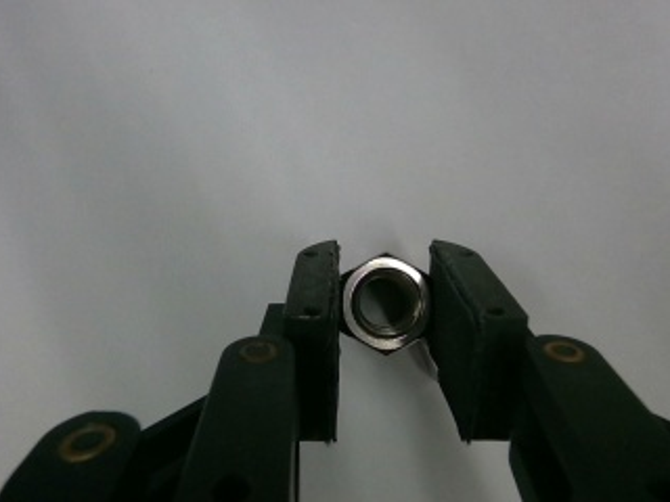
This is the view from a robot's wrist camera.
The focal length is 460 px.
Prompt: How far apart are the steel hex nut located at (384,304) and point (522,367) in real space, point to point? (Use NOT_FOUND if it's out of view.)
Response: 4.1 centimeters

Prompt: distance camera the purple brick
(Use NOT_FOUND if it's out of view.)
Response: NOT_FOUND

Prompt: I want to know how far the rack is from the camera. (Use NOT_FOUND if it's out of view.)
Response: NOT_FOUND

